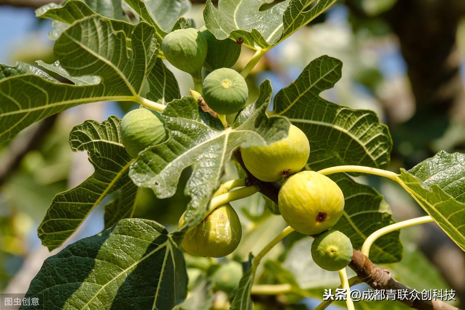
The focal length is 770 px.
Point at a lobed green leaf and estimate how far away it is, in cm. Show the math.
Position in the image: (94, 185)
Opposite edges: (52, 249), (119, 120)
Apparent size = √((119 − 52)² + (249 − 120)²) = 145 px
Real size ≈ 10.9 cm
Distance = focal length × real size ÷ apparent size = 770 × 10.9 ÷ 145 = 57.9 cm
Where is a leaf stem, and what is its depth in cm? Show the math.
Position in the image: (359, 169)
Opposite edges: (317, 171), (397, 174)
Apparent size = √((397 − 317)² + (174 − 171)²) = 80 px
Real size ≈ 5.7 cm
Distance = focal length × real size ÷ apparent size = 770 × 5.7 ÷ 80 = 54.9 cm
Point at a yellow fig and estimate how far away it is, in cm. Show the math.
Position in the image: (310, 202)
Opposite edges: (279, 190), (342, 214)
Apparent size = √((342 − 279)² + (214 − 190)²) = 67 px
Real size ≈ 4.3 cm
Distance = focal length × real size ÷ apparent size = 770 × 4.3 ÷ 67 = 49.4 cm
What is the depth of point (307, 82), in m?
0.574
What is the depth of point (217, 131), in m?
0.522
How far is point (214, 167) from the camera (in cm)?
48.8
